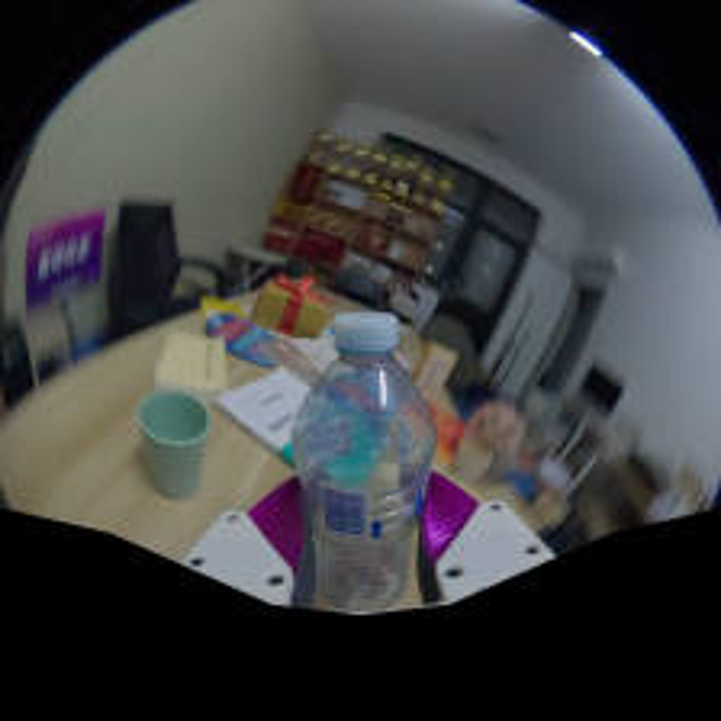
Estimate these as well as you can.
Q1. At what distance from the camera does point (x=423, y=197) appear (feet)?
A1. 9.2 feet

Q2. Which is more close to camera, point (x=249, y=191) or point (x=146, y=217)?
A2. point (x=146, y=217)

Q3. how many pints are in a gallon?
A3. 8 pints

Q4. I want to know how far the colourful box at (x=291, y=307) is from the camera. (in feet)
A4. 2.4 feet

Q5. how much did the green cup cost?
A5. can't tell from the photo

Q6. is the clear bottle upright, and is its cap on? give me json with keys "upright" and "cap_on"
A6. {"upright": true, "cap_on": true}

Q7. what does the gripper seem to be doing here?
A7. it seems to be grasping a clear plastic bottle at a table, either to pick it up or put it down.

